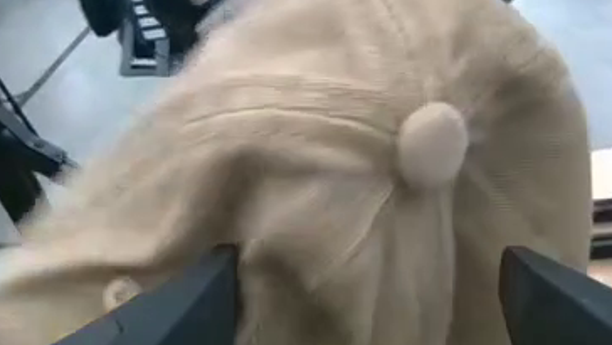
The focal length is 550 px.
the tan hat offset from fingertips ... left: 0.003 m / up: 0.027 m / forward: 0.006 m
